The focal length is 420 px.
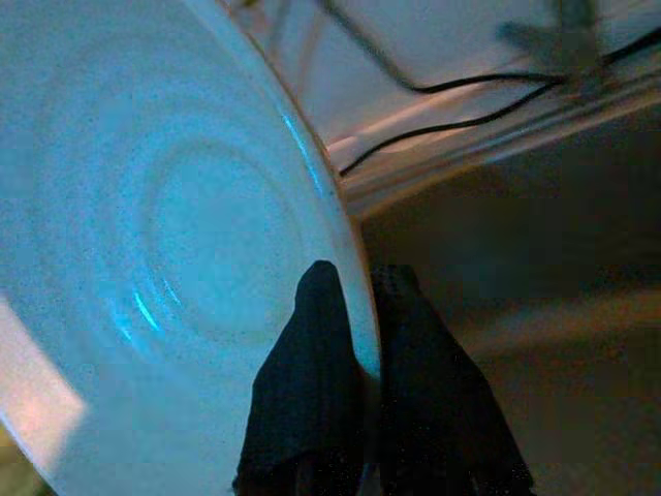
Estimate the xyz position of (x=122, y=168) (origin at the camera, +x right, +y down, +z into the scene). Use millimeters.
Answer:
(-73, -26, 145)

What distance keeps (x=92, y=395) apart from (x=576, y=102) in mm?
367

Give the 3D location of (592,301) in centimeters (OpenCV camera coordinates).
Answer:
(22.4, 5.1, 34.6)

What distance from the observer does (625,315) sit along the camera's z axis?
33.6cm

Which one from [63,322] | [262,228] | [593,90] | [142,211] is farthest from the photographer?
[593,90]

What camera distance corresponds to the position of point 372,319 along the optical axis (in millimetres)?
67

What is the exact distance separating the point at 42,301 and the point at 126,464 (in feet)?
0.25

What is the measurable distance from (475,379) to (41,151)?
0.515 feet

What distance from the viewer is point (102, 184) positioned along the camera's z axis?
15.0 cm

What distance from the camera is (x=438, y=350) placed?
64mm

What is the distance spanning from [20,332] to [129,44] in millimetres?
134

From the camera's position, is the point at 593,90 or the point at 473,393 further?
the point at 593,90

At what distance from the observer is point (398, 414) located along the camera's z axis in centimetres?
6.1

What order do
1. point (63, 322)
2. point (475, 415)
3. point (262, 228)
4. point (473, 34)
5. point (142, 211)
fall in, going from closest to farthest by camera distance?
1. point (475, 415)
2. point (262, 228)
3. point (142, 211)
4. point (63, 322)
5. point (473, 34)

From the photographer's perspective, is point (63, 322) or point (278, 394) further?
point (63, 322)

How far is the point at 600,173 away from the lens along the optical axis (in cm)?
30.0

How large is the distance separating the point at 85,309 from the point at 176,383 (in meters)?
0.05

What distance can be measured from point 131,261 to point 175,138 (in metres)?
0.06

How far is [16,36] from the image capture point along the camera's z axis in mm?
115

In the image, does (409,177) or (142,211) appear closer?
(142,211)

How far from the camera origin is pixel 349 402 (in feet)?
0.20

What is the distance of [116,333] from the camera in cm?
17.2

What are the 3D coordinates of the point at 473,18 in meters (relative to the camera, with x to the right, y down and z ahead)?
(0.127, -0.195, 0.357)
